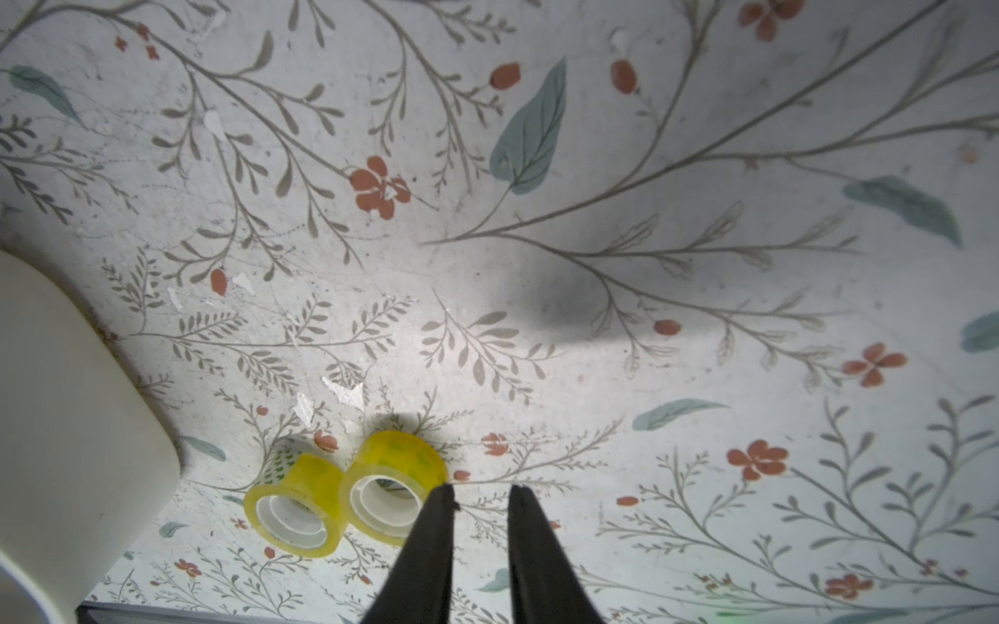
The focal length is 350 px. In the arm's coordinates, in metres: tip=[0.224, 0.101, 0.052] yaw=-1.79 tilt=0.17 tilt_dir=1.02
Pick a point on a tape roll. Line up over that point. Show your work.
Tape roll: pixel (397, 469)
Where the gripper would land: (507, 393)
Offset right in the picture ≈ -0.043 m
Offset up in the picture ≈ -0.031 m
Picture right, in the arm's axes = (cos(yaw), sin(yaw)) = (cos(-1.79), sin(-1.79)) = (-0.217, -0.976)
Picture up, in the arm's axes = (-sin(yaw), cos(yaw)) = (0.976, -0.217)
Move = offset right * picture right + offset up * picture up = -0.043 * (-0.217, -0.976) + (-0.031) * (0.976, -0.217) = (-0.021, 0.049) m
Goal = tip + move = (0.224, 0.101) + (-0.021, 0.049) = (0.203, 0.150) m
Length of the move = sqrt((-0.021)^2 + 0.049^2) = 0.053 m
Lined up before moving (within 0.02 m)? 0.053 >= 0.02, so no
